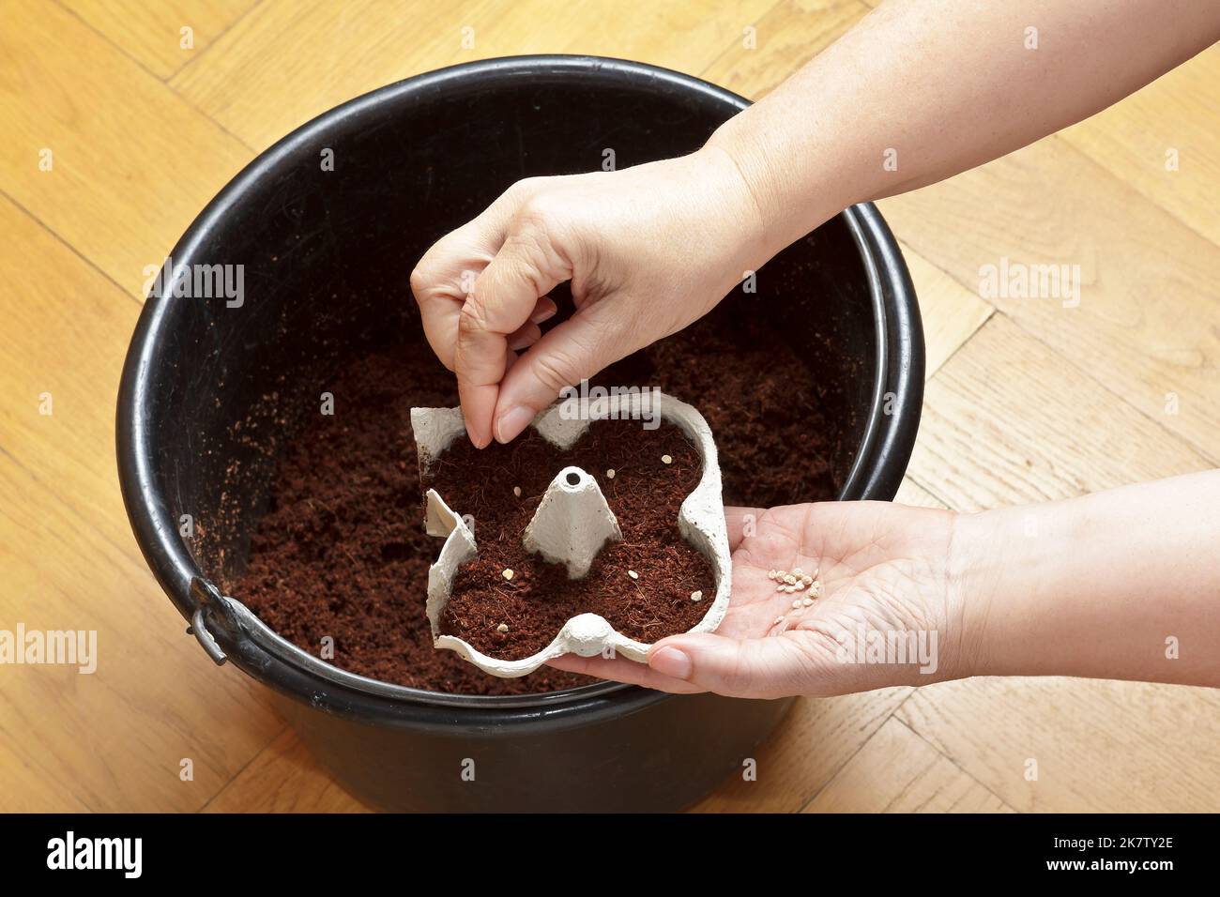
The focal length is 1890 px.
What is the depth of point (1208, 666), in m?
0.63
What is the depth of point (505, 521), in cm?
69.7
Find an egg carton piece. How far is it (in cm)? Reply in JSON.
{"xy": [572, 523], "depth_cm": 66.6}
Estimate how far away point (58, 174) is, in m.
0.92
